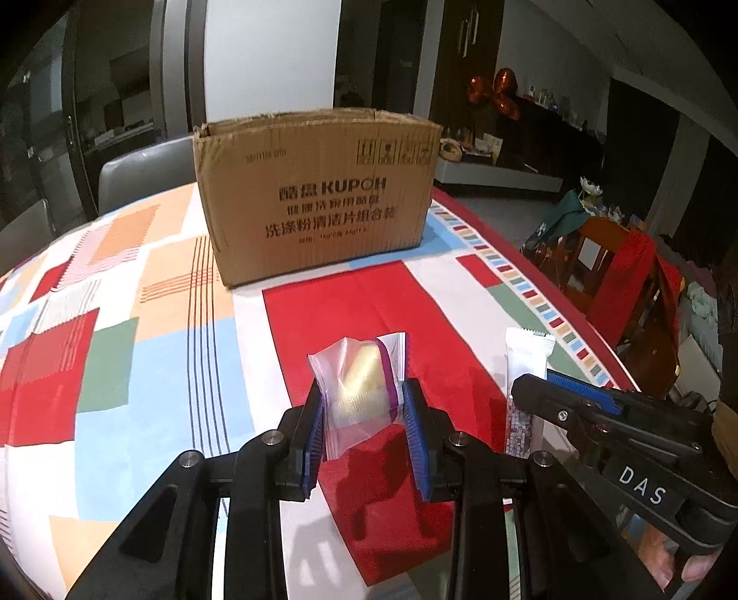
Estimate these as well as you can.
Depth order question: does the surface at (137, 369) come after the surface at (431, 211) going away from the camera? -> No
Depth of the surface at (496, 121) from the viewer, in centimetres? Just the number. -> 197
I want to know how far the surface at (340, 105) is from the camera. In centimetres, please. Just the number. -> 283
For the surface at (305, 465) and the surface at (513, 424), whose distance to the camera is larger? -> surface at (513, 424)
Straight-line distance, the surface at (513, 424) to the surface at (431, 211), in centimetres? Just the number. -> 37
